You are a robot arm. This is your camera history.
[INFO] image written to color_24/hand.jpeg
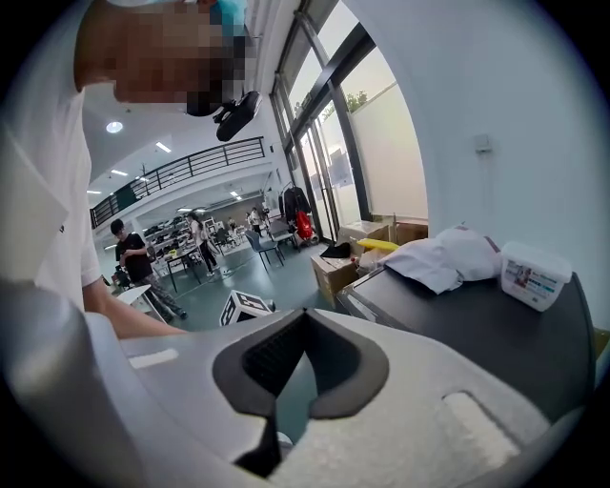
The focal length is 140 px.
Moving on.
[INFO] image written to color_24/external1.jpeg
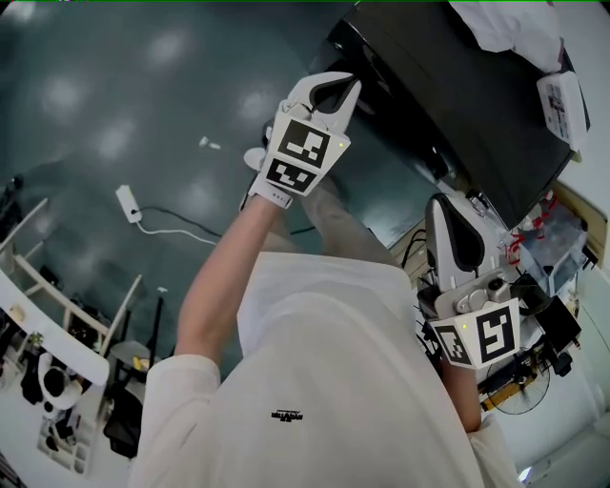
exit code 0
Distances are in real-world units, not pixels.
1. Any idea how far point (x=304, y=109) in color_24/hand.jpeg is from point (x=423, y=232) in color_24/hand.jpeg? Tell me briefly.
It comes to 243 centimetres.
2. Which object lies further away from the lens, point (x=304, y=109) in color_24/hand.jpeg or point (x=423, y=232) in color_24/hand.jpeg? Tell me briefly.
Looks like point (x=304, y=109) in color_24/hand.jpeg.
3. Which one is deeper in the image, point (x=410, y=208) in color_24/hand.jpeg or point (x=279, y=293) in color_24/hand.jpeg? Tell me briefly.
That's point (x=279, y=293) in color_24/hand.jpeg.
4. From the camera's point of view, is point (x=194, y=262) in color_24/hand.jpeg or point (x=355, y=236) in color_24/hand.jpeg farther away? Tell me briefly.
That would be point (x=194, y=262) in color_24/hand.jpeg.
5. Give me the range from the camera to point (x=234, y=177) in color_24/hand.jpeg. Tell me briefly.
I'd estimate 408 centimetres.
